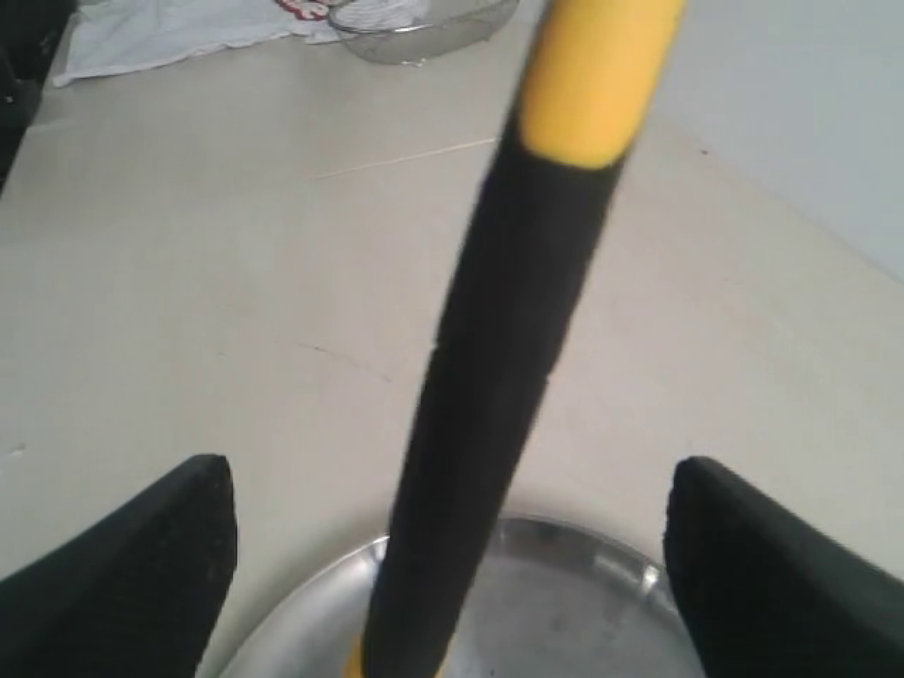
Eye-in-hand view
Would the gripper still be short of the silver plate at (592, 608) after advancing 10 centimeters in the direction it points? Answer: Yes.
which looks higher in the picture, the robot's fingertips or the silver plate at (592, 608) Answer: The robot's fingertips.
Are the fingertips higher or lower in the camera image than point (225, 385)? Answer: Lower.
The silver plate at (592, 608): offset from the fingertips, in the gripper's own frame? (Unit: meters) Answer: Right 0.074 meters, down 0.191 meters, forward 0.177 meters.
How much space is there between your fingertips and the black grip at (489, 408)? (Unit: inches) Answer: Approx. 1.8 inches.
